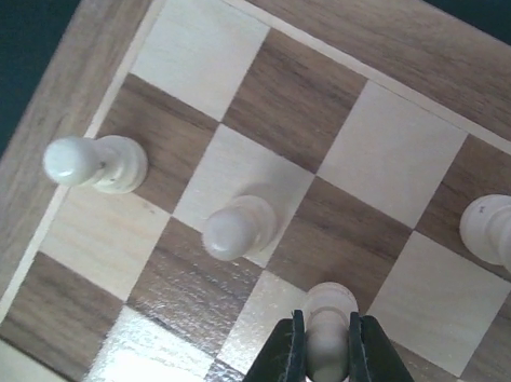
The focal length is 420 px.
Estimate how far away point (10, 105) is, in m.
0.150
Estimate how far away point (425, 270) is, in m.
0.115
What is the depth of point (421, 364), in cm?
11.6
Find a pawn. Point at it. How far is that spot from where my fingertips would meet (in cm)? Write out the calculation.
Where the fingertips would meet: pixel (325, 340), depth: about 9.6 cm
Pawn: pixel (109, 164), depth: about 10.5 cm
Forward = object depth - fingertip depth = 10.5 - 9.6 = 0.9 cm
Right of the fingertips: about -5.4 cm
Down from the fingertips: about -4.0 cm
Total distance = sqrt(forward^2 + right^2 + down^2) = sqrt(0.9^2 + (-5.4)^2 + (-4.0)^2) = 6.8 cm
